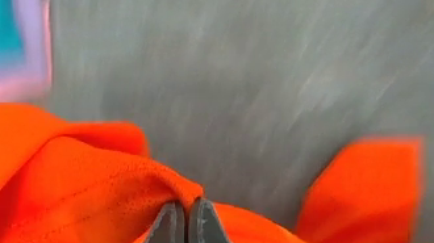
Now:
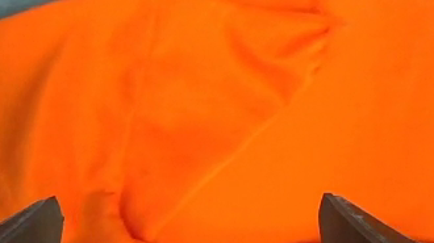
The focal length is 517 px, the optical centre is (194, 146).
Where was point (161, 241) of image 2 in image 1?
out of view
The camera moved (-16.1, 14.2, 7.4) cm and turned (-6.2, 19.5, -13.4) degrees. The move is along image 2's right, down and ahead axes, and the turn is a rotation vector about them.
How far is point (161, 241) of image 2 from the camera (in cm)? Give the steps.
Match in image 1: out of view, so can't triangulate
Depth ≈ 31.4 cm
